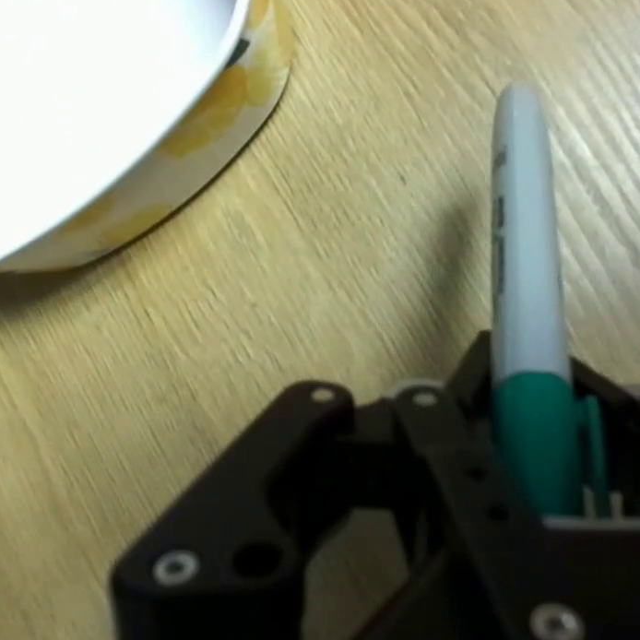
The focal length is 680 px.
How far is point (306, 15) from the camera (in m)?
0.26
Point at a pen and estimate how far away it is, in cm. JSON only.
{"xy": [537, 417], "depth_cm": 13.0}
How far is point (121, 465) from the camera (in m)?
0.27
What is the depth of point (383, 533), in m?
0.25
